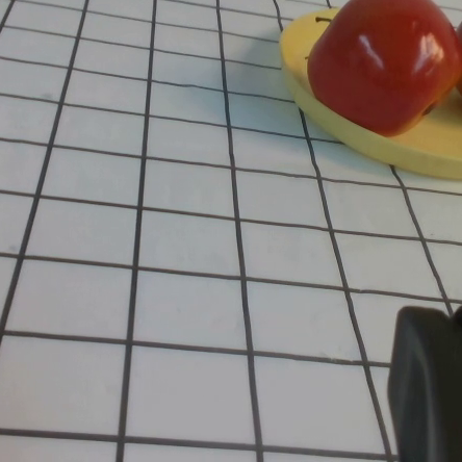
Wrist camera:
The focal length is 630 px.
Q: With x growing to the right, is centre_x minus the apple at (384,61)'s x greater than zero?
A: no
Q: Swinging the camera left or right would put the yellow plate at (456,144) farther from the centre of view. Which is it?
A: left
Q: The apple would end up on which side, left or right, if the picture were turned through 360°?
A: right
